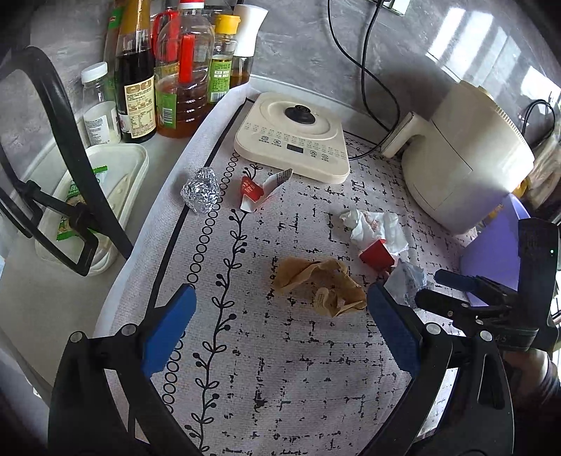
(1) The patterned mat at (302, 379) further away than the surface at (459, 206)? Write 1 for yes and 0 for no.
Solution: 0
(2) Which is nearer to the camera, would you say: the surface at (186, 158) or the induction cooker at (293, 135)?
Solution: the surface at (186, 158)
(3) Estimate how far from the lens the surface at (249, 49) is. I need it in centimetres. No need to be exact. Write numbers in words.
Solution: twenty-eight centimetres
(4) Which is the closer of the two, the surface at (184, 272) or the surface at (316, 220)?
Solution: the surface at (184, 272)
(5) Is the distance from the camera to the surface at (232, 89) greater than the distance to the surface at (300, 409)? Write 1 for yes and 0 for no.
Solution: 1
